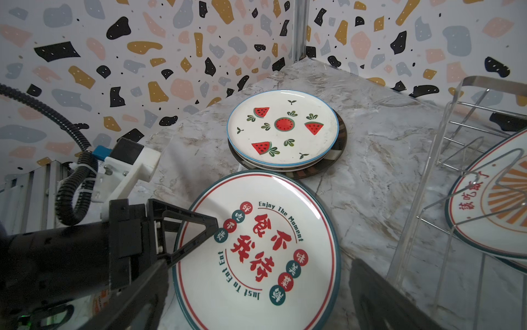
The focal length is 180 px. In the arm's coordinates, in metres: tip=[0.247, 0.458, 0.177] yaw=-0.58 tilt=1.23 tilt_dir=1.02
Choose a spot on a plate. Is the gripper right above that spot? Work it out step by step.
Plate: at (282, 125)
Where the gripper would land: (271, 312)
Offset right in the image ≈ 0.038 m
Offset up in the image ≈ 0.269 m
Image right, in the arm's axes = (cos(yaw), sin(yaw)) = (cos(-0.58), sin(-0.58)) = (0.836, -0.548)
Image up, in the arm's axes = (-sin(yaw), cos(yaw)) = (0.548, 0.836)
Move = offset right · image right + offset up · image up = 0.038 · (0.836, -0.548) + 0.269 · (0.548, 0.836) = (0.179, 0.204) m
New position = tip + move = (0.247, 0.458) + (0.179, 0.204) = (0.426, 0.662) m
Distance to move = √(0.179² + 0.204²) = 0.271 m
Lined up (within 0.02 m)? 0.271 ≥ 0.02, so no
